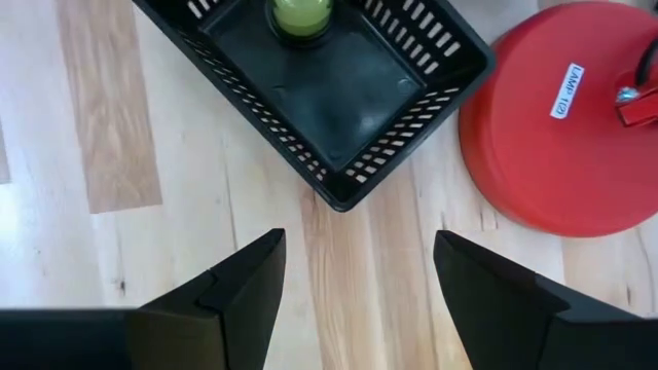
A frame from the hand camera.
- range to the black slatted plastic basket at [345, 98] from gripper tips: 5.2 in.
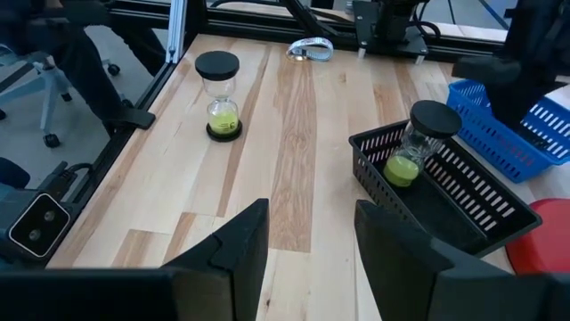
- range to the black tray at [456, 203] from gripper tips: 11.0 in.
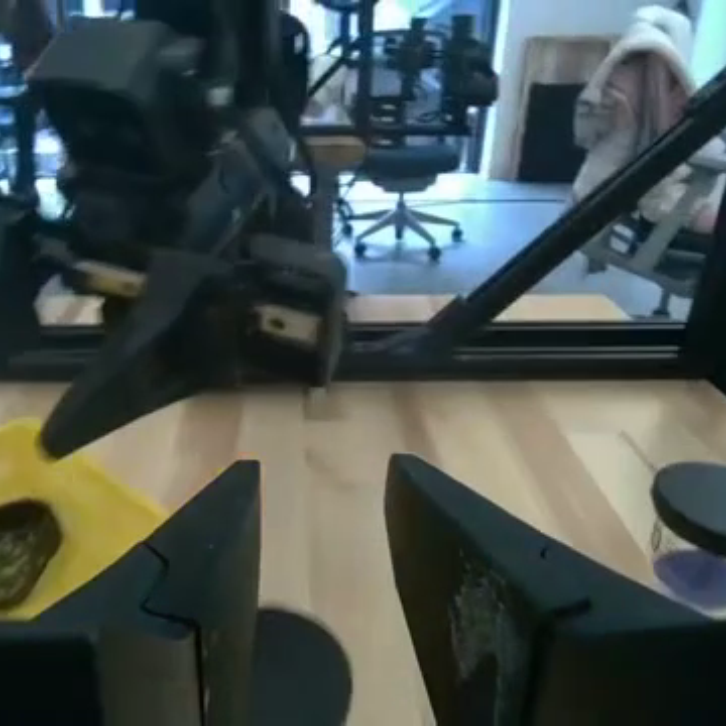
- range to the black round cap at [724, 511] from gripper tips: 7.3 in.
